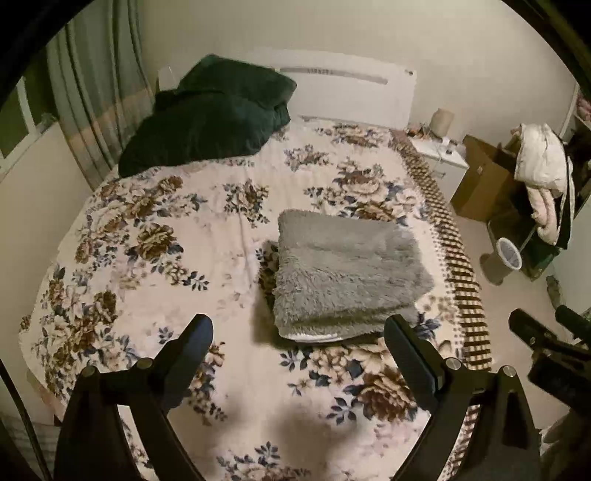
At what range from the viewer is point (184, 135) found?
2.792 feet

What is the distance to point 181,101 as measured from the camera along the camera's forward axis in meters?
0.918

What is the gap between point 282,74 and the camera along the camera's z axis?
103.7 cm

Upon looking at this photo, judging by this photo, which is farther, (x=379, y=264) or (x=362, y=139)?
(x=362, y=139)

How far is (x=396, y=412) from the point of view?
14.82 inches

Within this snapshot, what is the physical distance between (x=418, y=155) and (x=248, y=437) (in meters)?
1.396

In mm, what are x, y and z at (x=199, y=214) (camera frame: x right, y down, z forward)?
(-335, -123, 713)

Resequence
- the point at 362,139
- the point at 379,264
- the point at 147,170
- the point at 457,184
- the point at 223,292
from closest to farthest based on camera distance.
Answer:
the point at 379,264
the point at 223,292
the point at 147,170
the point at 362,139
the point at 457,184

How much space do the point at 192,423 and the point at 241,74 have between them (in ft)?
4.836

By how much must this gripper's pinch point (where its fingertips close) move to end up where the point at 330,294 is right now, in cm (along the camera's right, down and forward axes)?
(5.1, 3.3, 21.3)

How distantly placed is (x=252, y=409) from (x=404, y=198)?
85.5 cm

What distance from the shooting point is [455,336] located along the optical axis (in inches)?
18.56

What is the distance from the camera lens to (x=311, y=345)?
480 millimetres

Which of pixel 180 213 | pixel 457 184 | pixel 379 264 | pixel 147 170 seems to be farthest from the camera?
pixel 457 184

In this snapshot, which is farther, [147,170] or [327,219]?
[147,170]

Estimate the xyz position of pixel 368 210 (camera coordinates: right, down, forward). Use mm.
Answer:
(246, -139, 752)

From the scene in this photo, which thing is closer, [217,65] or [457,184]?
[217,65]

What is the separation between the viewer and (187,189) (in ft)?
2.601

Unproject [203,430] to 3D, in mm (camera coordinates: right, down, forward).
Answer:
(-203, 388, 342)

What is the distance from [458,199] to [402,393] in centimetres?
165.9

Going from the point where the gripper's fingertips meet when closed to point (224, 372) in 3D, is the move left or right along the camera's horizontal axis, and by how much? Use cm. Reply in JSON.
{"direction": "left", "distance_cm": 16.3}

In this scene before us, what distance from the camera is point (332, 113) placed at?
124.7cm

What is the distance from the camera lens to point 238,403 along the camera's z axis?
0.393 metres

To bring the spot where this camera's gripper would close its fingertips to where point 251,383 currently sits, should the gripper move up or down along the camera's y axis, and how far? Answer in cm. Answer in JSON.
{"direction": "down", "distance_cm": 25.3}

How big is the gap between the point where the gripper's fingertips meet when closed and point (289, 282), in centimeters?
23.5

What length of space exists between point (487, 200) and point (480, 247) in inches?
15.30

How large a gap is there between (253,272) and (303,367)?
0.272m
